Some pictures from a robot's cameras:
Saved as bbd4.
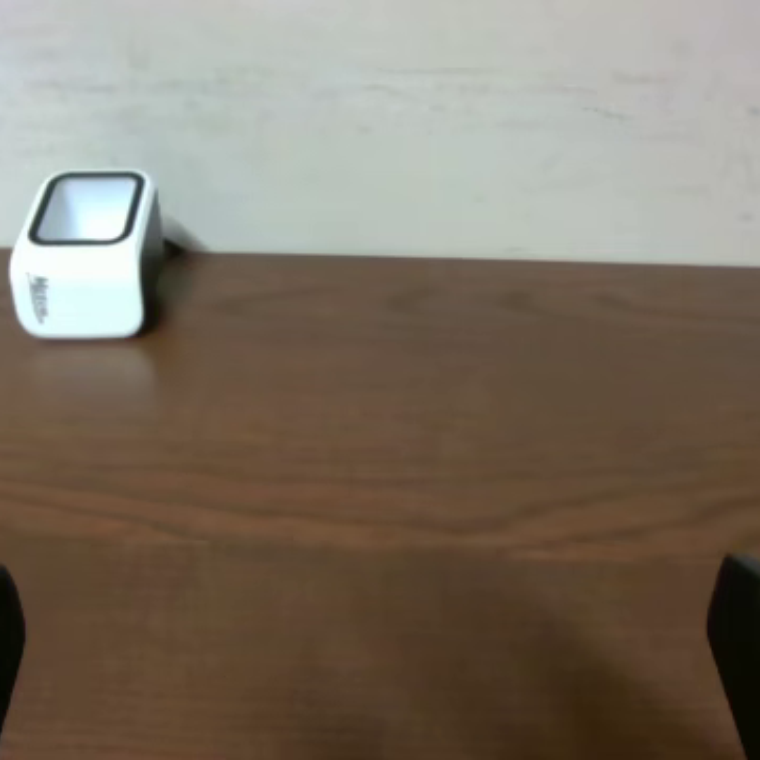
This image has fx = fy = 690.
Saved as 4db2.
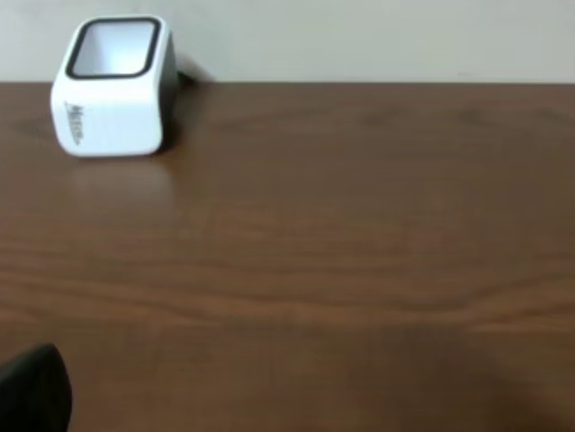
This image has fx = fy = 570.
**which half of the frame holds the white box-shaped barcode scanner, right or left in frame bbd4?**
Left.

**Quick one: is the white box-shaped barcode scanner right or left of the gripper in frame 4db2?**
Left.

